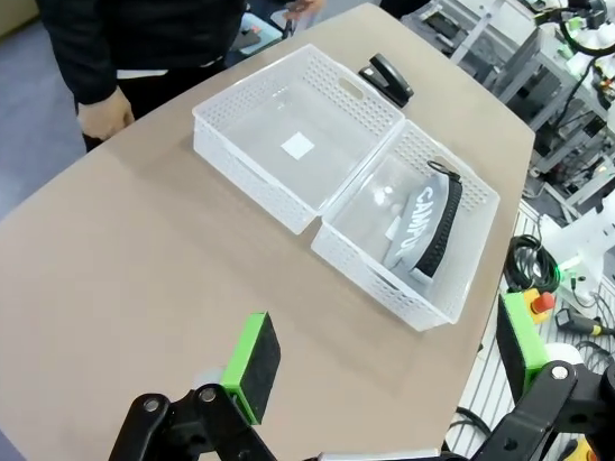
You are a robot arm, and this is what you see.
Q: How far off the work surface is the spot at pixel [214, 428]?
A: Around 0.345 meters
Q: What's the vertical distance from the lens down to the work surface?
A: Around 0.450 meters
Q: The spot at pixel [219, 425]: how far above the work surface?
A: Around 0.346 meters
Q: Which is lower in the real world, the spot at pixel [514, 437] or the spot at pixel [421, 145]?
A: The spot at pixel [421, 145]
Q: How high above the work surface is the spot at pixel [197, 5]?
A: Around 0.100 meters
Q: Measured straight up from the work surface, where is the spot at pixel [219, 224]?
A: Around 0.000 meters
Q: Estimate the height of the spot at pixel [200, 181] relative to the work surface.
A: Around 0.000 meters
